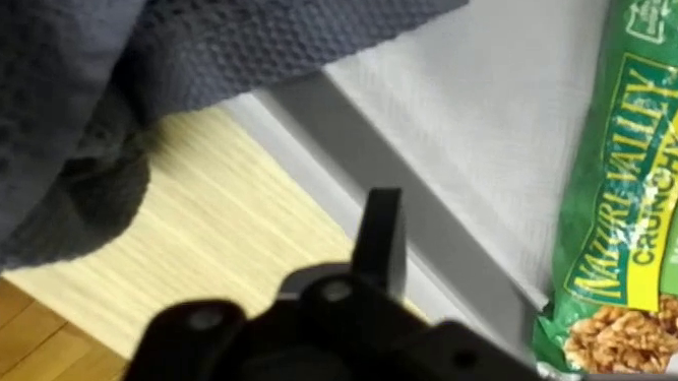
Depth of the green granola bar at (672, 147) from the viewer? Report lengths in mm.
159mm
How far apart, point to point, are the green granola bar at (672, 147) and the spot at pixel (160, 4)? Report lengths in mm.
121mm
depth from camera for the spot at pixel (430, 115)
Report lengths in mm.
195mm
